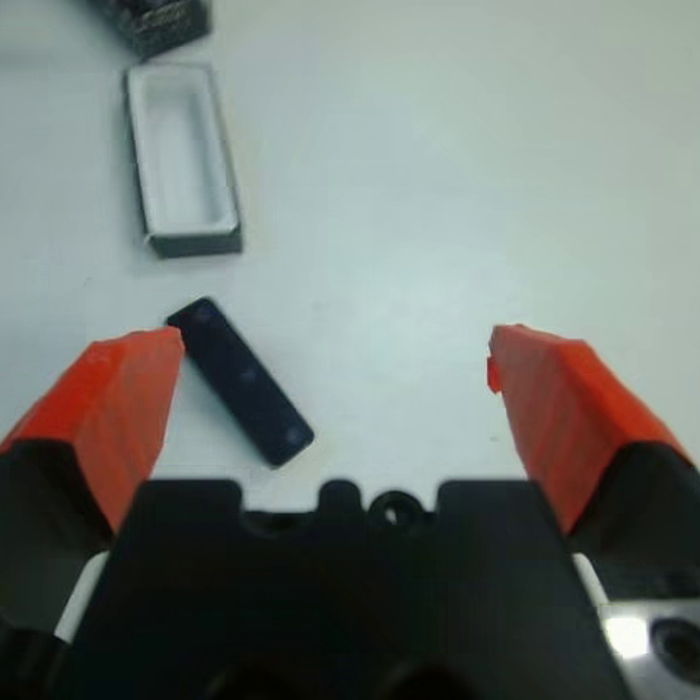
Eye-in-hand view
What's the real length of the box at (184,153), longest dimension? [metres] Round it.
roughly 0.10 meters

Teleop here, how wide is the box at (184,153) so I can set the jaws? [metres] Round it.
roughly 0.04 meters

